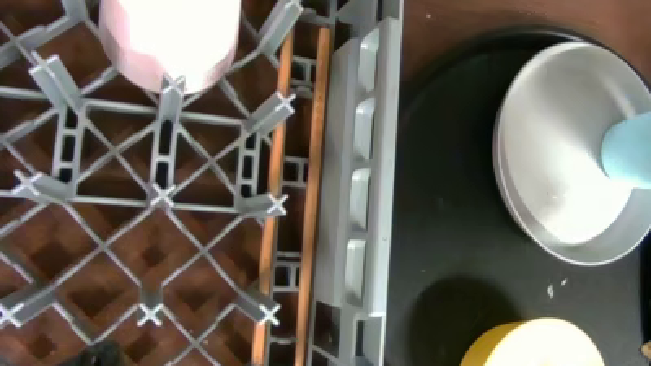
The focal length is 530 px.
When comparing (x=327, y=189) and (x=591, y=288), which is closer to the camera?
(x=327, y=189)

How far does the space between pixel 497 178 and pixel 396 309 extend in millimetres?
127

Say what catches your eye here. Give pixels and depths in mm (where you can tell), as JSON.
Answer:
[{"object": "chopsticks", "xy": [274, 228]}, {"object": "pink cup", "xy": [171, 0], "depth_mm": 246}]

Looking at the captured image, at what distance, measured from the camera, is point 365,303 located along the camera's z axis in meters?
0.27

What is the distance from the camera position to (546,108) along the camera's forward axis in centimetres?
42.8

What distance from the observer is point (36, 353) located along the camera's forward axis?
0.32m

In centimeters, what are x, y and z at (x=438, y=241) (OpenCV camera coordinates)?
(8.6, 4.4, 39.1)

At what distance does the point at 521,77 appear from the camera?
40.2 cm

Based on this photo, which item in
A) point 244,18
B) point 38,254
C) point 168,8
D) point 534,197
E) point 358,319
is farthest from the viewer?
point 534,197

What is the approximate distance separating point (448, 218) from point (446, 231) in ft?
0.03

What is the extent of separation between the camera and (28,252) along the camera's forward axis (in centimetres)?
31.8

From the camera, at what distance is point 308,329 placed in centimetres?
34.0

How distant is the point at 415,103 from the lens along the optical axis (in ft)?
1.28

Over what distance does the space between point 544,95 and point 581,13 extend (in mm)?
100

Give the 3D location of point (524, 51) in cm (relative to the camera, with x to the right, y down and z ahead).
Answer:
(16.8, -11.1, 42.7)

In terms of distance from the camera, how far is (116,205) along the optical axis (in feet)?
1.07

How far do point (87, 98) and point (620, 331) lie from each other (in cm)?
45.1

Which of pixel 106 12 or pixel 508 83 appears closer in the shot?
pixel 106 12
